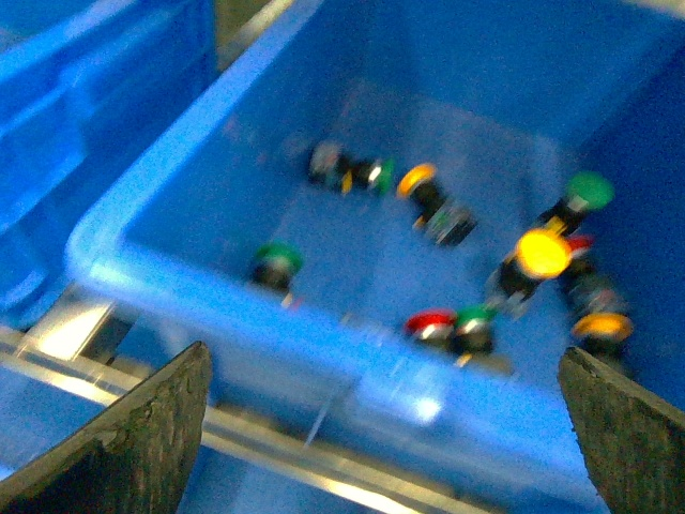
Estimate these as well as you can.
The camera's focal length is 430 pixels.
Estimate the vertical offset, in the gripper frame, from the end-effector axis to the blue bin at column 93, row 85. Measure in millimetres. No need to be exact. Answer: It's 35 millimeters up.
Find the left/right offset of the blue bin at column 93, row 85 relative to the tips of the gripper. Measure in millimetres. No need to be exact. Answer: Roughly 161 millimeters to the left.
